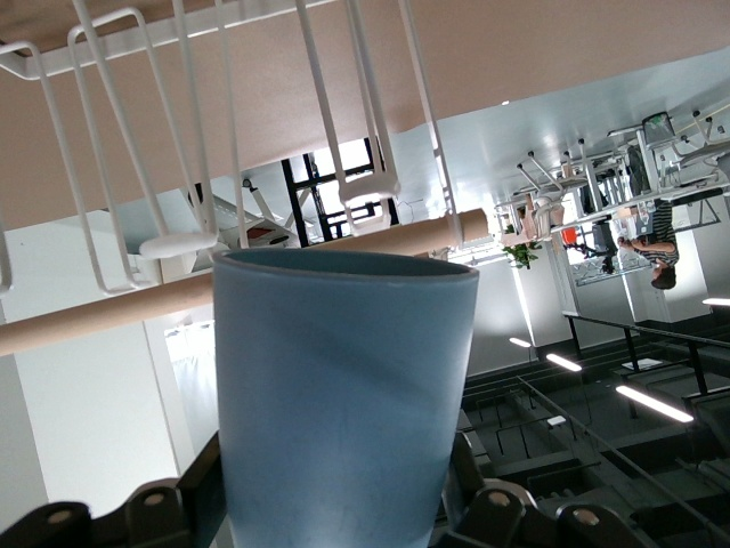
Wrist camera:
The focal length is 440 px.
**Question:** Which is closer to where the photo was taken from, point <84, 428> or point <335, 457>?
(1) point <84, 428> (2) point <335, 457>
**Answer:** 2

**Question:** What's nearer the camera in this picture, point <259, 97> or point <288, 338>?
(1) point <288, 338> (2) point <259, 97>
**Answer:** 1

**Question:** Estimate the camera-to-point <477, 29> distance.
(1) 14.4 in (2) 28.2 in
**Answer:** 1

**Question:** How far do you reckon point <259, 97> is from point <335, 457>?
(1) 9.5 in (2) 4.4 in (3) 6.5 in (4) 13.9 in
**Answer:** 4

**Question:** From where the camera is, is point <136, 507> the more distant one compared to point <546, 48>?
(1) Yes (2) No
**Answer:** 2

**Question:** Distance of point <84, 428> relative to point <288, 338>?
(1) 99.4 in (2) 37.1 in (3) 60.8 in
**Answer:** 1

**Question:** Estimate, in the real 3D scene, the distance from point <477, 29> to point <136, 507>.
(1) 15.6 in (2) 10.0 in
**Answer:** 1

